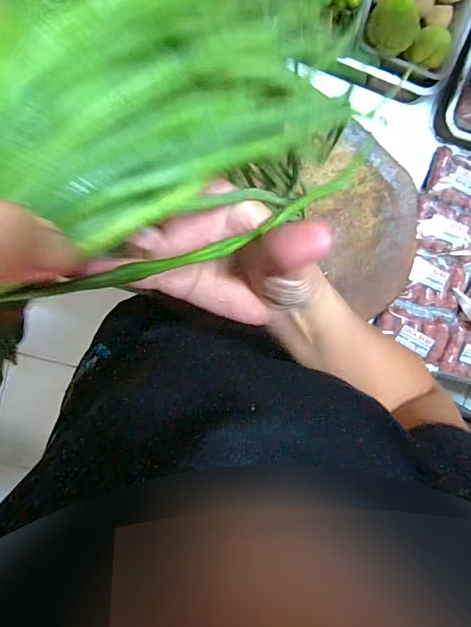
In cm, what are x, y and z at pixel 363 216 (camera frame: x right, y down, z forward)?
(19.7, -15.0, 59.6)

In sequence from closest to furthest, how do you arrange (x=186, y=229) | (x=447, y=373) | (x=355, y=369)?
(x=186, y=229) → (x=355, y=369) → (x=447, y=373)

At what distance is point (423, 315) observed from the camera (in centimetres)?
71.3

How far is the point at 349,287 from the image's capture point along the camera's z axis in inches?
24.65

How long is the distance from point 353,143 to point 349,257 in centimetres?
17.4

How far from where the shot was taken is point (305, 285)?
0.777 ft

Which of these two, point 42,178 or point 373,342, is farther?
point 373,342

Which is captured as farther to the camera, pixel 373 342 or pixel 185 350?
pixel 185 350

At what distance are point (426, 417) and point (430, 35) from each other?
0.541 metres

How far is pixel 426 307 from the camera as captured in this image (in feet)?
2.340

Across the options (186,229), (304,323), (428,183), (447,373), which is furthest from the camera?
(447,373)

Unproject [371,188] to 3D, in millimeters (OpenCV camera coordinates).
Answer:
(208, -192, 583)

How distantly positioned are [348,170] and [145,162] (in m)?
0.512

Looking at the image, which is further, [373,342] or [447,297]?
[447,297]

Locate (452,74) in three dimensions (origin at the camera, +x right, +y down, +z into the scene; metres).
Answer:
(0.360, -0.397, 0.598)

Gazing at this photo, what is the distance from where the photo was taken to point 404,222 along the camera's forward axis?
600 mm

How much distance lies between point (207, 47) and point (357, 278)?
529 millimetres

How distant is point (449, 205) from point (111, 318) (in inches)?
24.53

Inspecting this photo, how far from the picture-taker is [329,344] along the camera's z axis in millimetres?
308

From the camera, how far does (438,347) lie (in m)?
0.718

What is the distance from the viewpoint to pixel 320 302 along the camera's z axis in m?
0.284

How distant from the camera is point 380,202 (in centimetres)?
58.8

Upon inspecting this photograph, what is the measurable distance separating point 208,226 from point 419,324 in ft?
1.978
